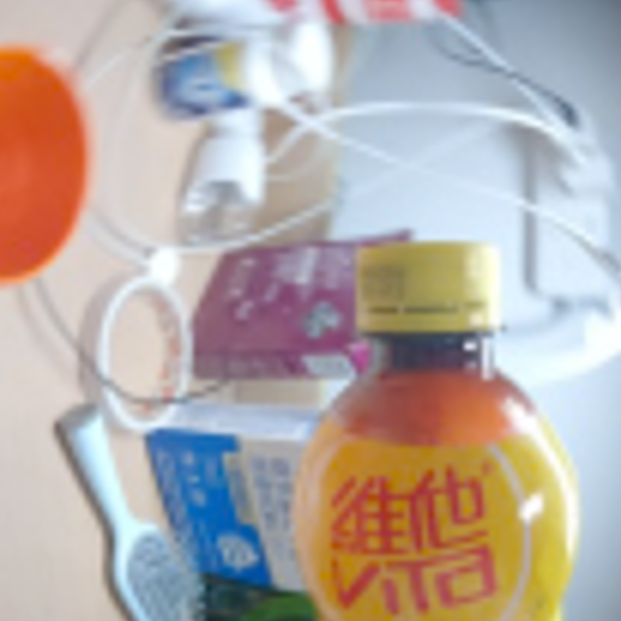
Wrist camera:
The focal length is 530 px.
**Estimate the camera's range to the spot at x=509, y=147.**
approx. 51.6 cm

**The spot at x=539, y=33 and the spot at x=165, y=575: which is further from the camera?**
the spot at x=539, y=33

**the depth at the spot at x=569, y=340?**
approx. 48.4 cm

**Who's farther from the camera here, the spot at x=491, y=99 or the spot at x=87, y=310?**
the spot at x=491, y=99

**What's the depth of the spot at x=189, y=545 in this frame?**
approx. 34.8 cm

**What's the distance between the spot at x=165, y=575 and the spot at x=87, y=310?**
approx. 17.6 cm

